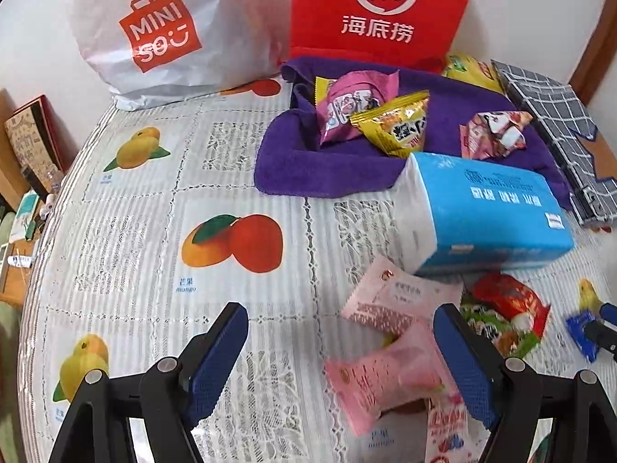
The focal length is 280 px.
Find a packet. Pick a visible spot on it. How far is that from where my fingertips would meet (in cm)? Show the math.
Where the fingertips would meet: at (340, 305), depth ≈ 13.1 cm
Packet: at (387, 299), depth ≈ 18.7 cm
Forward = object depth - fingertip depth = 18.7 - 13.1 = 5.6 cm
Right of the fingertips ≈ 3.2 cm
Down from the fingertips ≈ 1.1 cm
Straight-line distance = √(forward² + right² + down²) = √(5.6² + 3.2² + 1.1²) = 6.5 cm
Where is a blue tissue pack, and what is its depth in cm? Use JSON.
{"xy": [462, 213], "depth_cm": 18.2}
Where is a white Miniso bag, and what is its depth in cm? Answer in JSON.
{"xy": [167, 22], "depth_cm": 20.6}
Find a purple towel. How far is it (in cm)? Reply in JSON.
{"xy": [293, 165], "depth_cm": 22.4}
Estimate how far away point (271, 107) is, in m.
0.312
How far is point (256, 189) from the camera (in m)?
0.242
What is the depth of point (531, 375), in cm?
6.2
